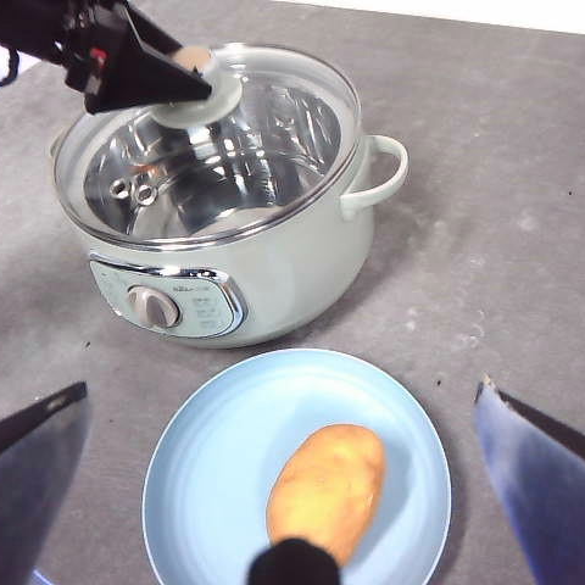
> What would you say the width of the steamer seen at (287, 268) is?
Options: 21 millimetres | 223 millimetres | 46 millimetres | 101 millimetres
223 millimetres
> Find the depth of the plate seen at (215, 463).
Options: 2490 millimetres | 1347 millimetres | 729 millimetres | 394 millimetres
394 millimetres
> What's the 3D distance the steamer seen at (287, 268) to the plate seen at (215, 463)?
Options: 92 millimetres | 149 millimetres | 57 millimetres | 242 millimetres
149 millimetres
